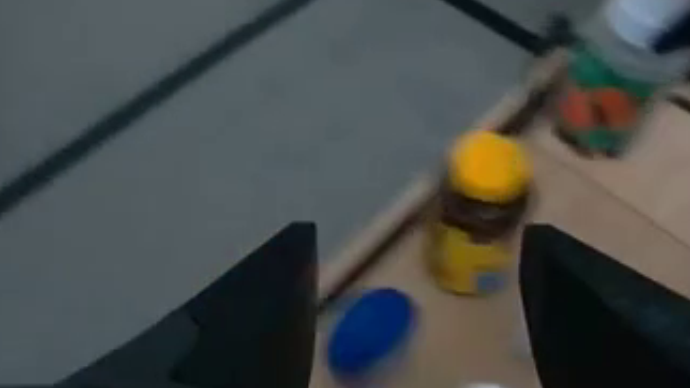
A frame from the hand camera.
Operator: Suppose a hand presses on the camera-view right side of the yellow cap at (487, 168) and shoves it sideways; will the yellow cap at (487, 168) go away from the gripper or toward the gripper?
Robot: Toward the gripper.
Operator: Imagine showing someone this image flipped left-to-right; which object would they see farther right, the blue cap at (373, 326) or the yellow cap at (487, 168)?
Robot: The blue cap.
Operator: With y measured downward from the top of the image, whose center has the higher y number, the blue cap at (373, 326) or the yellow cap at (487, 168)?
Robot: The blue cap.
